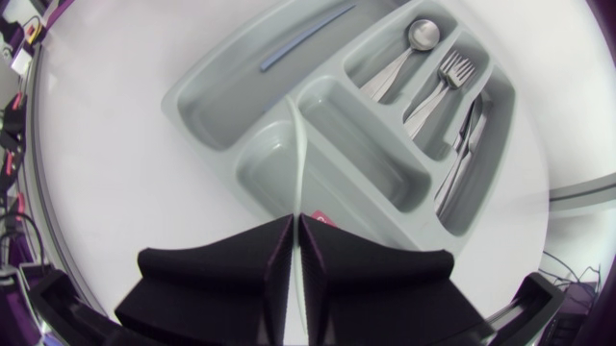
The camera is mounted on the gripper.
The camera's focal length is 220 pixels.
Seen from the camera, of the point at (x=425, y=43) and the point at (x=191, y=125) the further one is the point at (x=425, y=43).
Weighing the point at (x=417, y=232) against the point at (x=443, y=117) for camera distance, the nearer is the point at (x=417, y=232).
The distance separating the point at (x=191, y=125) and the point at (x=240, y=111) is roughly five centimetres.
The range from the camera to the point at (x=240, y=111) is twenty centimetres.
